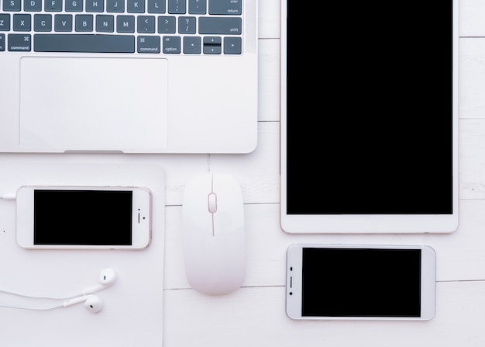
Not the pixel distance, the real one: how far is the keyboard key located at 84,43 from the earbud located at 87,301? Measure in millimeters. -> I'd say 237 mm.
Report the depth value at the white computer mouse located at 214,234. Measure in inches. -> 15.4 in from the camera.
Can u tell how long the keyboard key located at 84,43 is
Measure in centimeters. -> About 9.1 cm, I think.
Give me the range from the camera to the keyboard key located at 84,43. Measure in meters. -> Close to 0.400 m.
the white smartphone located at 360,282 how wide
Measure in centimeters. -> 6.8 cm wide.
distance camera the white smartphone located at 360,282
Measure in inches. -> The camera is 16.6 in from the white smartphone located at 360,282.
